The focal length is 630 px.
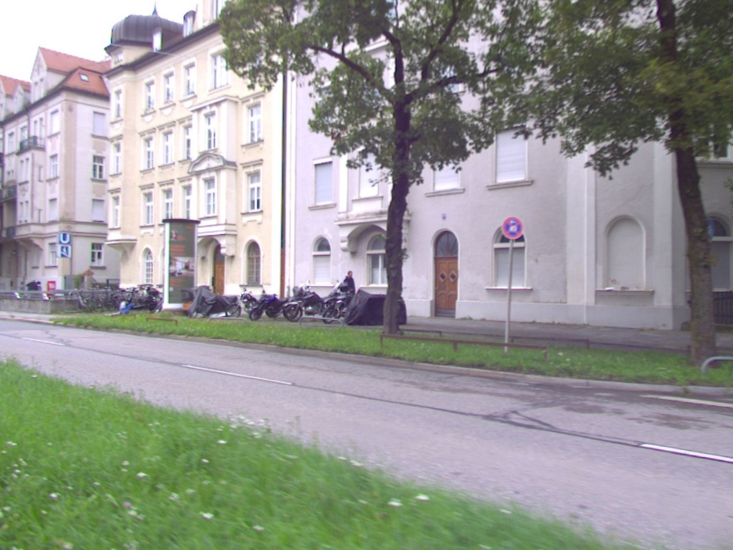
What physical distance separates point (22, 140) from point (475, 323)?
54773mm

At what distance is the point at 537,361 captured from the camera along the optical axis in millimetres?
10612

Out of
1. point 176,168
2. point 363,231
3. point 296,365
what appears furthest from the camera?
point 176,168

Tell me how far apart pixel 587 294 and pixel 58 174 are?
48251 millimetres

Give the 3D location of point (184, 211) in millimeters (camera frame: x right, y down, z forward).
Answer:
(-11011, -3792, 39374)

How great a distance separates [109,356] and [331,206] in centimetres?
1600

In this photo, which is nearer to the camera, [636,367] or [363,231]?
[636,367]

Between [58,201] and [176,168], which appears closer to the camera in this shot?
[176,168]

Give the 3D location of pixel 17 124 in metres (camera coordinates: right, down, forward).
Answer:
(-32.58, -13.76, 61.91)

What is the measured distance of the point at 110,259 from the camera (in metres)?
55.7

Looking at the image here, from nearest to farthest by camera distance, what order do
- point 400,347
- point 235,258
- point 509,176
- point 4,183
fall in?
point 400,347
point 509,176
point 235,258
point 4,183

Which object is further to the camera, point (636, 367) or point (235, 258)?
point (235, 258)

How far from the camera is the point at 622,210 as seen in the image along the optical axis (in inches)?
740

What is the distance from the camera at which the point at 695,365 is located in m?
10.7

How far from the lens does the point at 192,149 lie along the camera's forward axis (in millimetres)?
37223

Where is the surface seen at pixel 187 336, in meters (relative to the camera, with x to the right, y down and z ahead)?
(-5.05, 1.68, 18.35)

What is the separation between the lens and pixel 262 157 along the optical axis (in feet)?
109

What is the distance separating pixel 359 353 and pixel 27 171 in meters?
53.4

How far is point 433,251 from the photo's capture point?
81.6 feet

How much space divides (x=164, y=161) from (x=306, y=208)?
15174mm

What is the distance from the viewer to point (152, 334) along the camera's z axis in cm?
1981

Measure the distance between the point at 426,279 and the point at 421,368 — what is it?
13310 millimetres

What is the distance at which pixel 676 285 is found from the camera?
57.8ft
